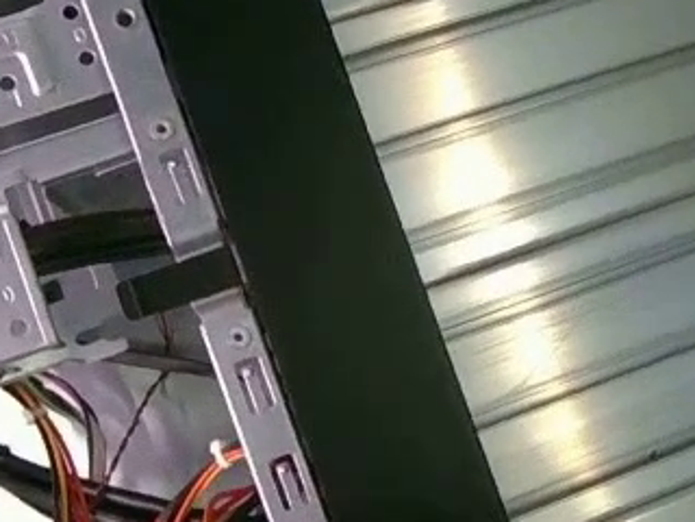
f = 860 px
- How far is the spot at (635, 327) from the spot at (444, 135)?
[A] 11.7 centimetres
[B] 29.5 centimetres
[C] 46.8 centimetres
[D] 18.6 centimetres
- [A] 11.7 centimetres
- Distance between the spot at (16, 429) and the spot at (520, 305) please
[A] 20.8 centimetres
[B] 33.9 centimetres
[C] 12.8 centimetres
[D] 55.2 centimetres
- [A] 20.8 centimetres
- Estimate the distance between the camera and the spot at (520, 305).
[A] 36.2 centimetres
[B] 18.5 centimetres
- [A] 36.2 centimetres
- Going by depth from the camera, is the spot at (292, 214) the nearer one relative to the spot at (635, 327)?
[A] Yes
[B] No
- [A] Yes
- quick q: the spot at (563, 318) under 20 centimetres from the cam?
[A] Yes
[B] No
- [B] No
